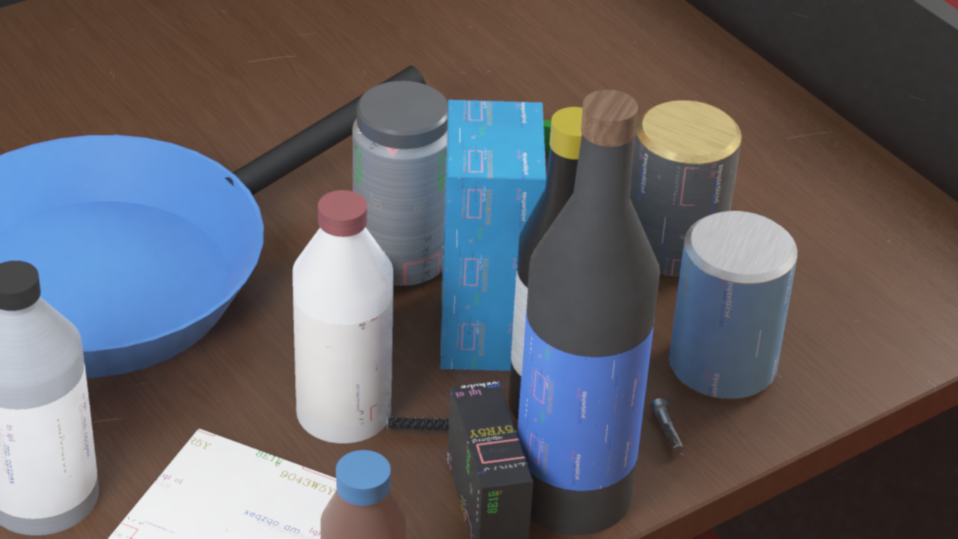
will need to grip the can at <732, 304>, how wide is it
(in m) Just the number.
0.07
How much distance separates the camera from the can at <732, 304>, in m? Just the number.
1.31
